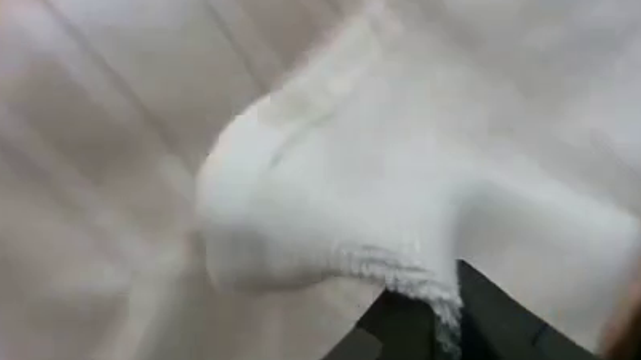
**need distance pixel column 63, row 266 to pixel column 553, row 84
Use centimeters.**
About 19.3 centimetres

**Tell me how far into the scene pixel column 542, row 56 sits, measured from the camera. Use centimeters.**
About 20.5 centimetres

**How far does pixel column 101, row 204 lie from the point of view of this shot in centimeters?**
About 18.5 centimetres

**What's the distance from my viewpoint to pixel column 151, row 263 in centimeters?**
About 18.2 centimetres

**What depth would a depth sensor at the camera report for pixel column 63, row 266 in centimeters?**
About 17.7 centimetres

**Determine whether pixel column 553, row 84 is positioned at a distance of less than 10 centimetres from the camera. (yes/no)**
No

**how far between pixel column 101, row 204 and pixel column 584, row 124
Use centimeters.**
About 18.6 centimetres

